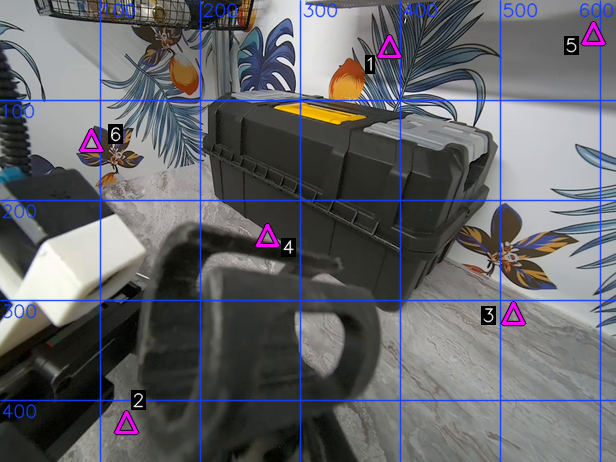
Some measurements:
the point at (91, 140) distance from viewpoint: 55.9 cm
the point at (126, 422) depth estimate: 21.2 cm
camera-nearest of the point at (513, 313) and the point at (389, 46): the point at (513, 313)
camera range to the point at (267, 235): 46.3 cm
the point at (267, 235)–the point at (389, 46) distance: 34.0 cm
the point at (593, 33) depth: 32.8 cm
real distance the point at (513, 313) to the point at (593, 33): 29.6 cm
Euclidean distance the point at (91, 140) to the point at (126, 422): 59.4 cm
